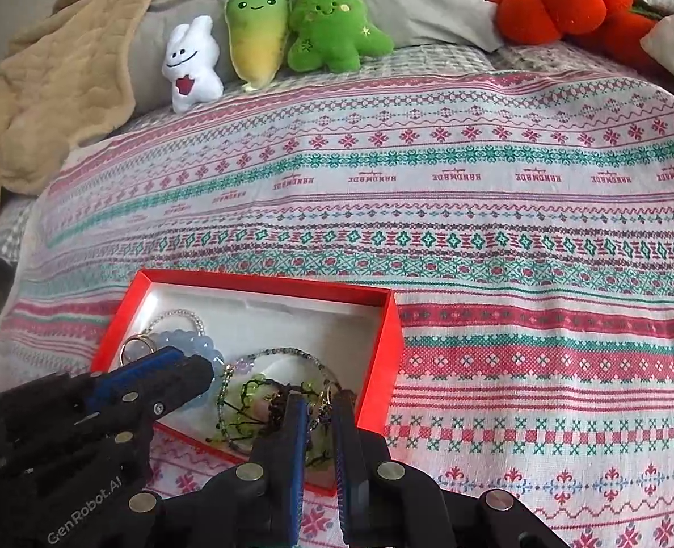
Question: Camera-to-spot at pixel x=97, y=152 range, in inches? Return JSON.
Answer: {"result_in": 19.0}

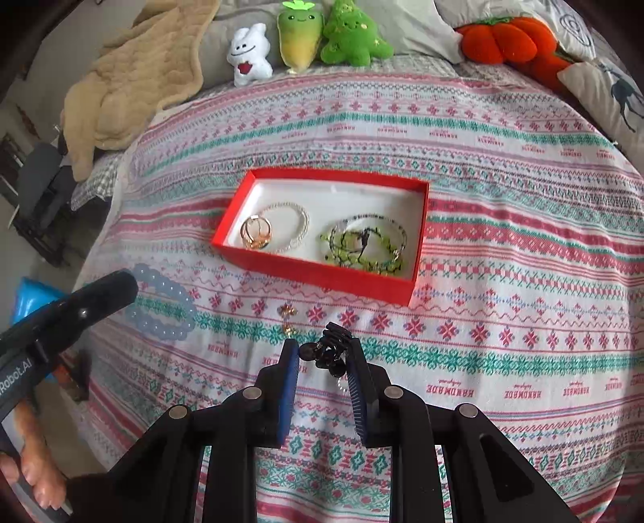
Question: Camera-to-spot at pixel x=453, y=303 range, in inches? Return JSON.
Answer: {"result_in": 7.6}

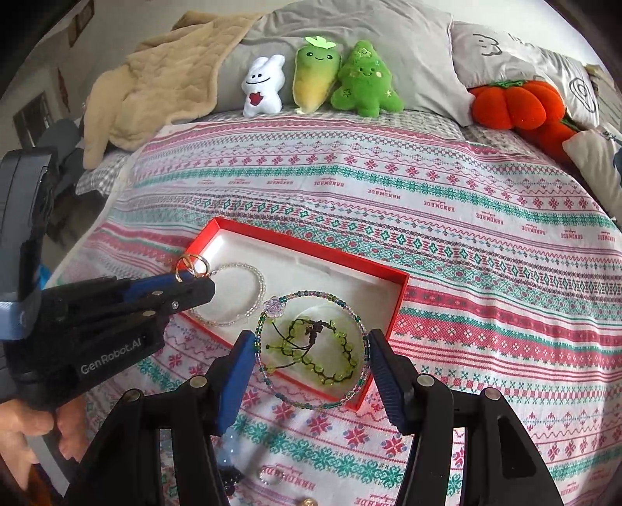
Question: Camera-to-spot at pixel x=473, y=279 range, in inches? Return JSON.
Answer: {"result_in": 7.8}

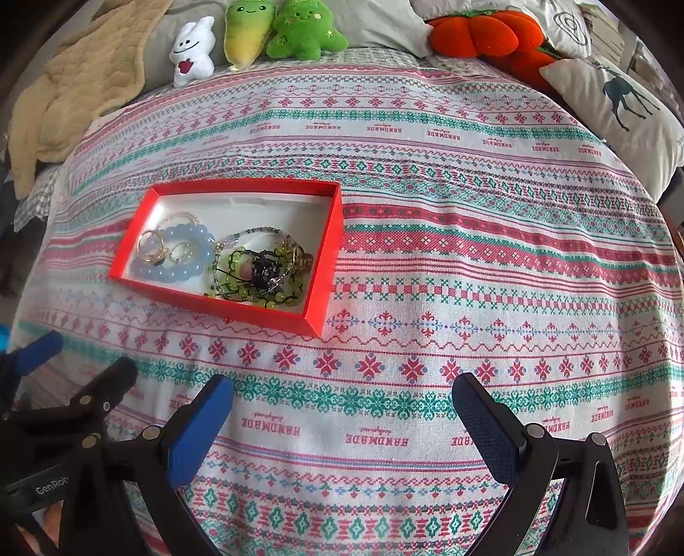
Question: Camera-to-spot at pixel x=276, y=479 range, in inches? Return JSON.
Answer: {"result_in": 5.7}

